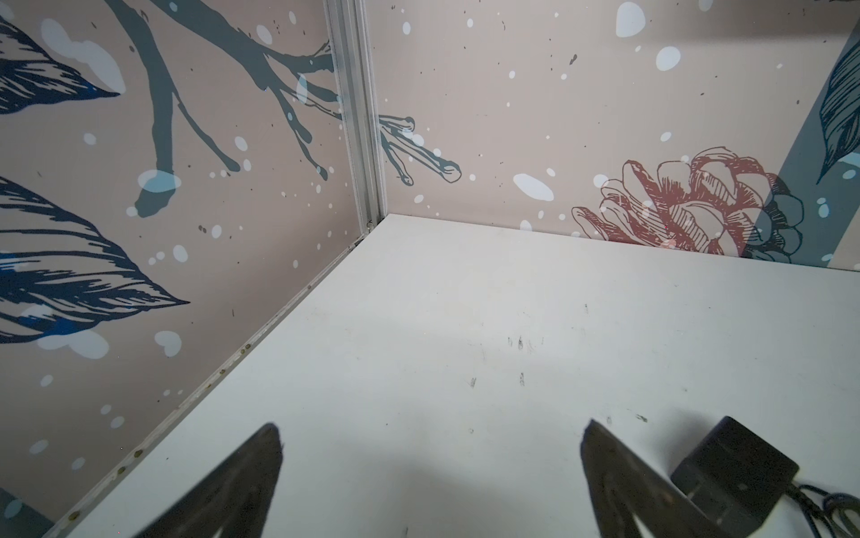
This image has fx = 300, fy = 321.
teleop check: sideways distance from claw to the black wall adapter at <736, 475>?
17 centimetres to the right.
In the picture from the camera on the wrist, what's the up/down difference between the black wall adapter at <736, 475> and the gripper's direction line?
8 centimetres down.
How far is it, along the gripper's heading, from the fingertips to the black wall adapter at <736, 475>?
3 centimetres.
